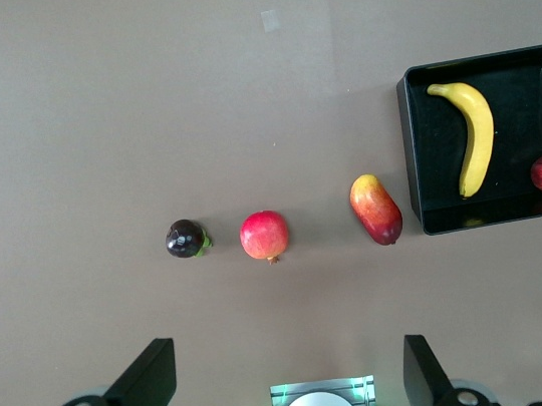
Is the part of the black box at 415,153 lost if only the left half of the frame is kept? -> yes
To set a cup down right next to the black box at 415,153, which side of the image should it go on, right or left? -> right
